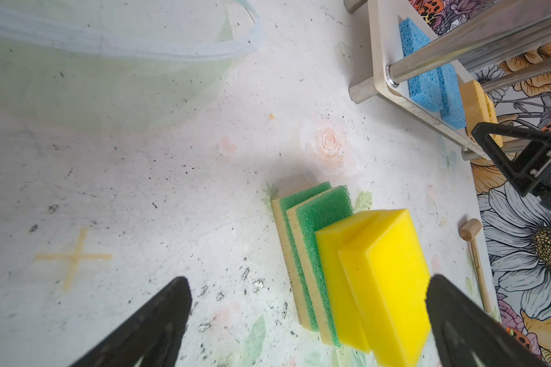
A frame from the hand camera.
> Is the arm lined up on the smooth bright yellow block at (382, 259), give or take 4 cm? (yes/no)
No
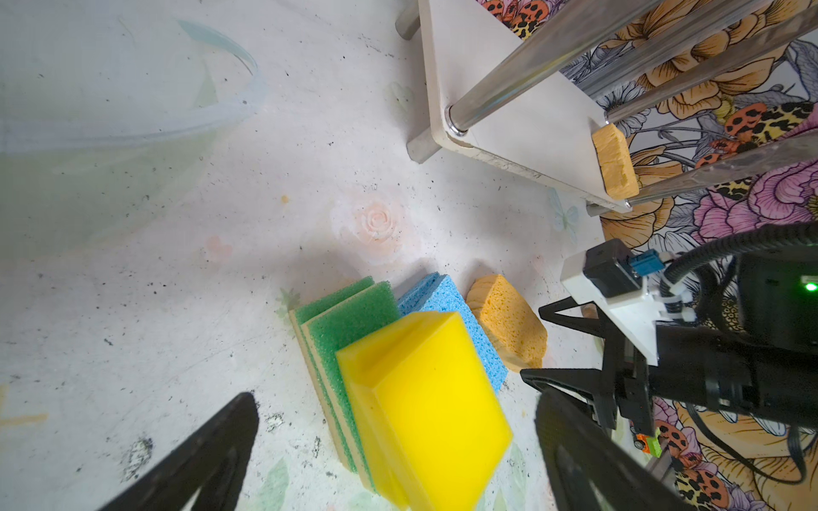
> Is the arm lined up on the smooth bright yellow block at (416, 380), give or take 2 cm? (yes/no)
No
